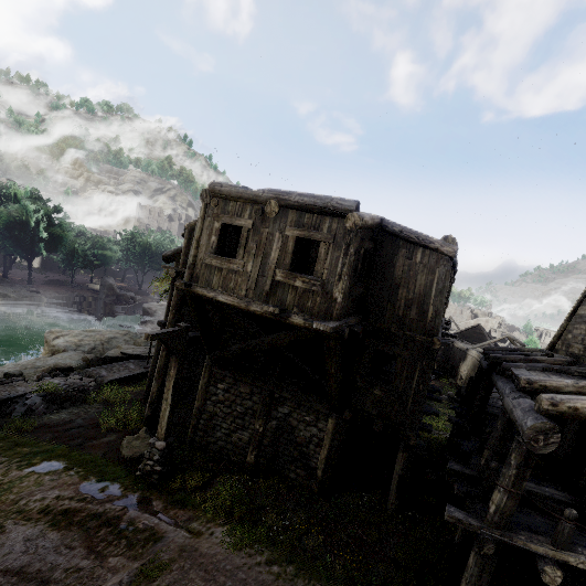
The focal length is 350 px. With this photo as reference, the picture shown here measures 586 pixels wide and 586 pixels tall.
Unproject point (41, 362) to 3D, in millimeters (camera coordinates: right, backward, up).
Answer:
(-15861, -23175, -4468)

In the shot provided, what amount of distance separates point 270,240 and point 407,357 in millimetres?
5129

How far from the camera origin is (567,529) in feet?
19.1

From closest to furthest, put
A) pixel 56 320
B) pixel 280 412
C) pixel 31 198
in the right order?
pixel 280 412, pixel 56 320, pixel 31 198

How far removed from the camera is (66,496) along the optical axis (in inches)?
361

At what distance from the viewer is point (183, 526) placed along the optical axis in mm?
8486

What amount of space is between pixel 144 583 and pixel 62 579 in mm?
1499

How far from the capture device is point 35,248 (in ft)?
158

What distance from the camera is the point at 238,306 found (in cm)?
969

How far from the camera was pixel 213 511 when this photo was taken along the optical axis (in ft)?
30.4

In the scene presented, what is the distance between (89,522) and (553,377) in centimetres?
1222

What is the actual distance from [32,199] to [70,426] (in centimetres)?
4552

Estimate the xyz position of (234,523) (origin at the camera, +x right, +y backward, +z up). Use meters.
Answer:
(-1.50, -9.06, -6.05)

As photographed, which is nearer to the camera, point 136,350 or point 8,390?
point 8,390

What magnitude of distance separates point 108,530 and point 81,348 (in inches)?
894

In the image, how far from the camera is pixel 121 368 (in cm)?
2294

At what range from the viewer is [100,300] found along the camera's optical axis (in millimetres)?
56892

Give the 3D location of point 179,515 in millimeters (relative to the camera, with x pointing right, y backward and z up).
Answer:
(-2862, -8893, -5684)

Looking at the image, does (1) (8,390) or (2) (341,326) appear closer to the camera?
(2) (341,326)

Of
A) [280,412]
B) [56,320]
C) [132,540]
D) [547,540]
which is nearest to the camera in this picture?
[547,540]

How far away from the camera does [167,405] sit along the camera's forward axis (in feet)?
34.4

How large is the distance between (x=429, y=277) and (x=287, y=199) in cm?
457

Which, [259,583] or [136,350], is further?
[136,350]
